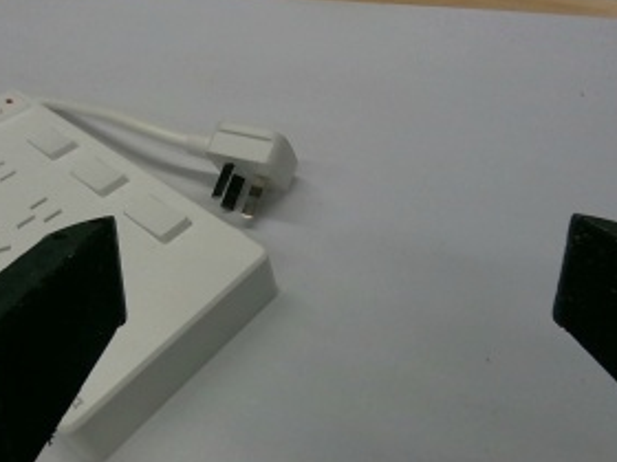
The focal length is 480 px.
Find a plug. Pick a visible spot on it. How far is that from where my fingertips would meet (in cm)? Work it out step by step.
Where the fingertips would meet: pixel (334, 230), depth ≈ 11.2 cm
Plug: pixel (250, 152), depth ≈ 21.0 cm
Ahead = object depth − fingertip depth = 21.0 − 11.2 = 9.8 cm
Right of the fingertips ≈ -2.9 cm
Down from the fingertips ≈ -2.8 cm
Distance = √(ahead² + right² + down²) = √(9.8² + (-2.9)² + (-2.8)²) = 10.6 cm
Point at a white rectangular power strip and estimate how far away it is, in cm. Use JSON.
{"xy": [1, 174], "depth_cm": 22.3}
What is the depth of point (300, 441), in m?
0.151
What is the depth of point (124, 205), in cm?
20.1
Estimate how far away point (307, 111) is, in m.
0.287
